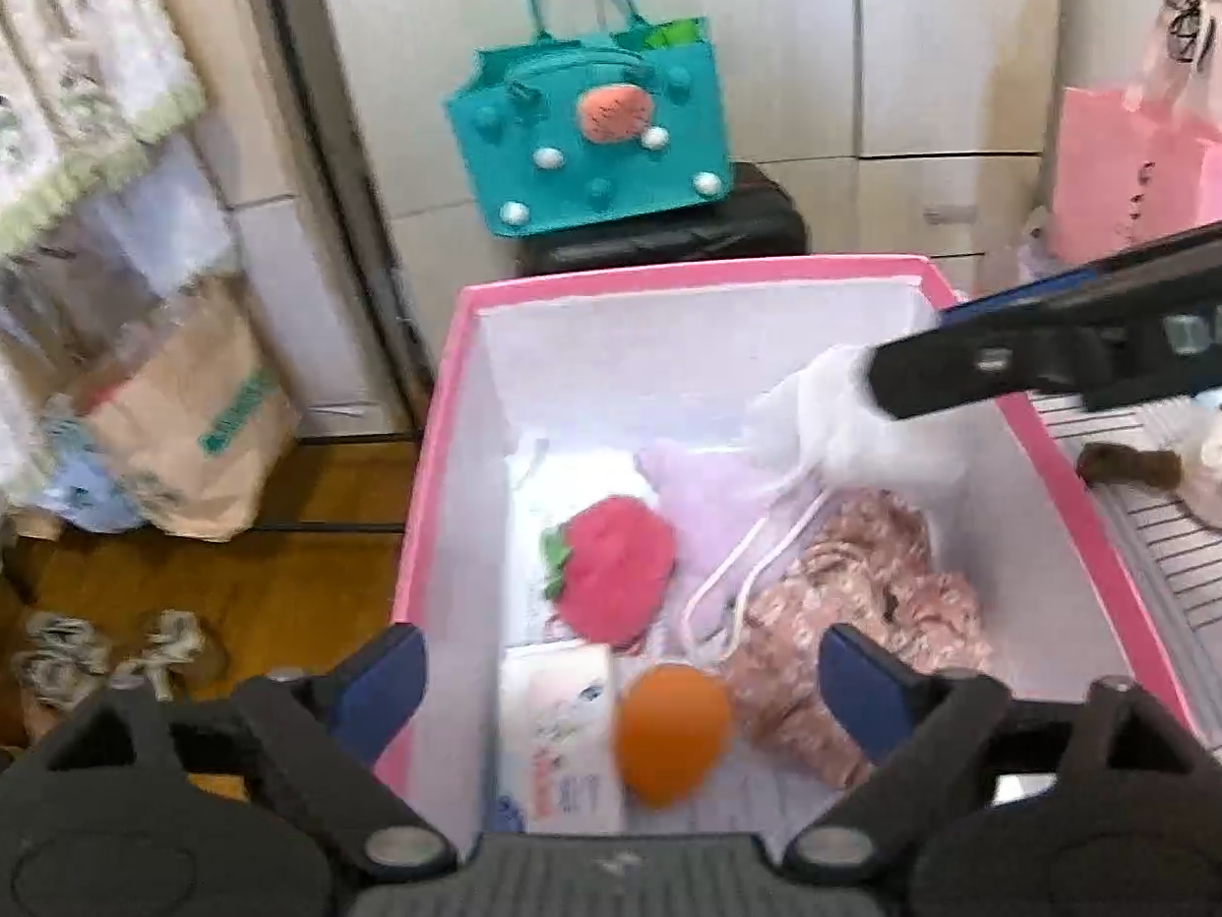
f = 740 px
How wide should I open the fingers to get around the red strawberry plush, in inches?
From the image, the width of the red strawberry plush is estimated at 2.1 inches.

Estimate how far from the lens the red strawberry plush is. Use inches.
Along the camera's viewing axis, the red strawberry plush is 11.1 inches out.

